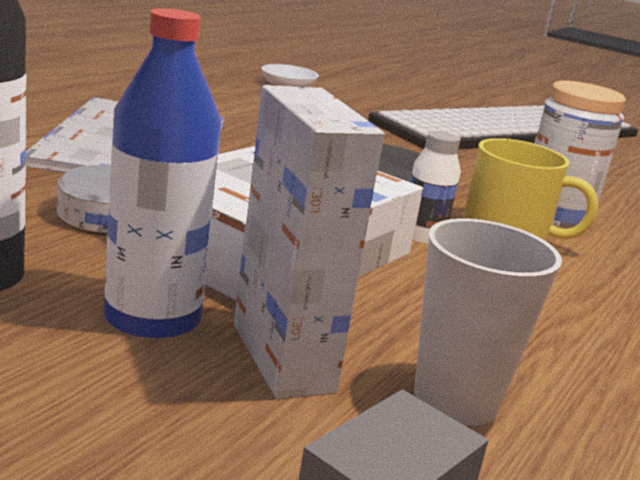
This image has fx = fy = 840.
**Question:** How far is the box near column 304, row 236 from where the picture was taken?
[A] 19 inches [B] 11 inches
**Answer:** [A]

**Question:** Tell me how far it is between the cup near column 478, row 314 and the bottle near column 436, row 181.
[A] 22 inches [B] 3 inches [C] 12 inches [D] 6 inches
**Answer:** [C]

**Question:** For this image, determine the depth of point column 431, row 162.
[A] 21 inches [B] 30 inches
**Answer:** [B]

**Question:** What's the depth of the bottle near column 436, row 181 in this frame?
[A] 4 inches [B] 8 inches [C] 16 inches [D] 30 inches
**Answer:** [D]

**Question:** Please determine how far apart the mug near column 524, row 188 and the box near column 304, row 236 are.
[A] 14 inches [B] 23 inches
**Answer:** [A]

**Question:** Which one is less deep in the scene, the mug near column 524, row 188 or the cup near column 478, row 314?
[A] the mug [B] the cup
**Answer:** [B]

